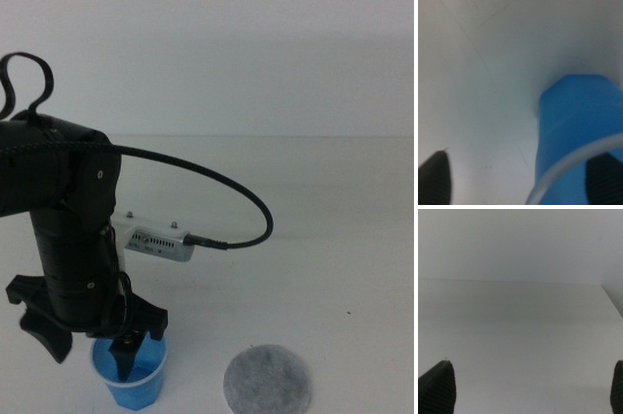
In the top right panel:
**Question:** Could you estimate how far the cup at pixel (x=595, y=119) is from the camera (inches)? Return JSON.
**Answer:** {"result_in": 5.0}

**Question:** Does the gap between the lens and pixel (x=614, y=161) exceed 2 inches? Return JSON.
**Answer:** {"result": true}

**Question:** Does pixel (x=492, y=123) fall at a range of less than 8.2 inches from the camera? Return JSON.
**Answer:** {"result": true}

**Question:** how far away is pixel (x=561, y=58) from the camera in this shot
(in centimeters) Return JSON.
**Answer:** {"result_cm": 13.2}

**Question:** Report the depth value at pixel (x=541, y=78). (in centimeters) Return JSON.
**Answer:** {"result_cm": 13.7}

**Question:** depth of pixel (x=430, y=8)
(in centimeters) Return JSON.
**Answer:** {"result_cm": 11.8}

